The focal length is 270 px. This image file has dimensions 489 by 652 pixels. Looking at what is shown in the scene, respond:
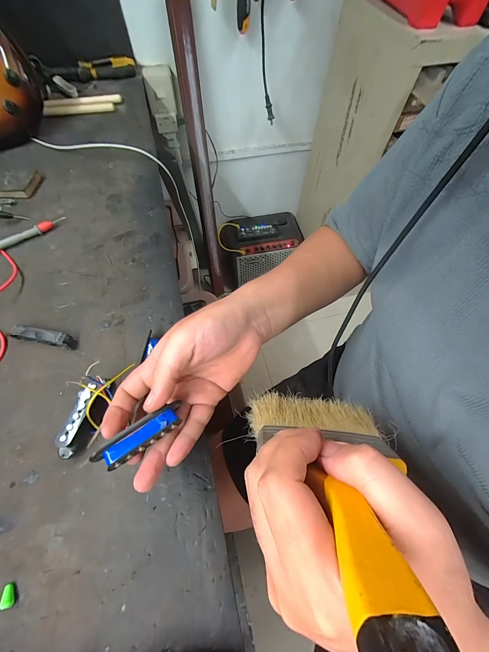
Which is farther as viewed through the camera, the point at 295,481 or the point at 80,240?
the point at 80,240

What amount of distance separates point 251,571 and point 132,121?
48.50 inches

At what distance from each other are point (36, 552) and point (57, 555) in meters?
0.018

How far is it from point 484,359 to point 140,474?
287 millimetres

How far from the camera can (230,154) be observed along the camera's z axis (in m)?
0.914

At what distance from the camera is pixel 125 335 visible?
0.328 metres

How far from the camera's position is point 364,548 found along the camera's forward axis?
0.350 ft

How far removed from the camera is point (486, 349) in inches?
8.27

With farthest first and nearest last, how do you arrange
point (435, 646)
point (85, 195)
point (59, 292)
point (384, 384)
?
point (85, 195) → point (59, 292) → point (384, 384) → point (435, 646)

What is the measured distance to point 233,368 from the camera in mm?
272

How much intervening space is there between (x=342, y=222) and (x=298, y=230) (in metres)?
0.818

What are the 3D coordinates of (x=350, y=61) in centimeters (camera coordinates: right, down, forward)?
(26.0, -64.8, 65.6)

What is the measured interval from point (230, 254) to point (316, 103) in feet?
1.928

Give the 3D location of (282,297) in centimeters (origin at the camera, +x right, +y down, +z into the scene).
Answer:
(4.4, -3.3, 30.7)

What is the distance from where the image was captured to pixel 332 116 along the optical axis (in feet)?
2.480

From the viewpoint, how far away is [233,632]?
21.1 centimetres

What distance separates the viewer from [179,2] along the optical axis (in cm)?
58.2

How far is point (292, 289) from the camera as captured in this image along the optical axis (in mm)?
319

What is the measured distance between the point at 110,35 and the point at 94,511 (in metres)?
0.949

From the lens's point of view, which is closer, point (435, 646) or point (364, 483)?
point (435, 646)

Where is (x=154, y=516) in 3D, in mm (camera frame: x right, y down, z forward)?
(-82, 173, 244)

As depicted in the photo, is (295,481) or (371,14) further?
(371,14)

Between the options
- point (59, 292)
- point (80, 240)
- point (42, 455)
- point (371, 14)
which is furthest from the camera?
point (371, 14)
